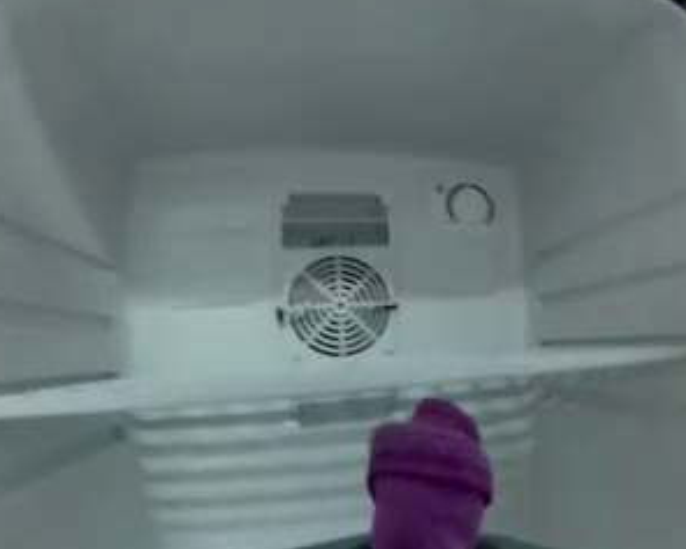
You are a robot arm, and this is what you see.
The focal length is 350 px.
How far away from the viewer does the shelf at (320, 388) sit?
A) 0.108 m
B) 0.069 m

A

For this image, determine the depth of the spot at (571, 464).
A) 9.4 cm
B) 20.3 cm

B

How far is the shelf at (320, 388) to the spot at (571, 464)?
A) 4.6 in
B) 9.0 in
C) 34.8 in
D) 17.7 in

B

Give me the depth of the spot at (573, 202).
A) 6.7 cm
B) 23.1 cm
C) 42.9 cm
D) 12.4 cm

B

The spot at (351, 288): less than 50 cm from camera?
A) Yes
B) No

A

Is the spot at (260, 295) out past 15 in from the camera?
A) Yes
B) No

B

